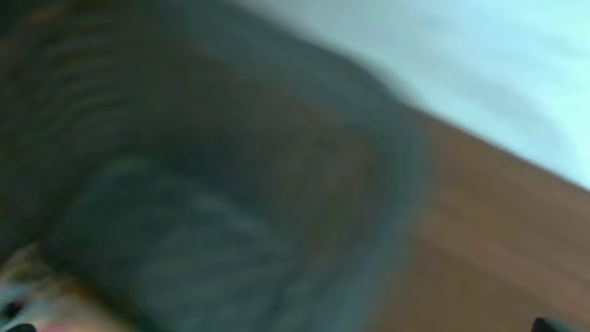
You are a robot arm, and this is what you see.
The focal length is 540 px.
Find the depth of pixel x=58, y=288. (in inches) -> I'd say 18.2 inches.
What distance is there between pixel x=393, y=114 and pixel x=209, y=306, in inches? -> ~11.1 inches
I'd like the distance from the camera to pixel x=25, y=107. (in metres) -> Pixel x=25, y=107 sits about 0.401 metres away.
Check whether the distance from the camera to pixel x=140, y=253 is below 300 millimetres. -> no
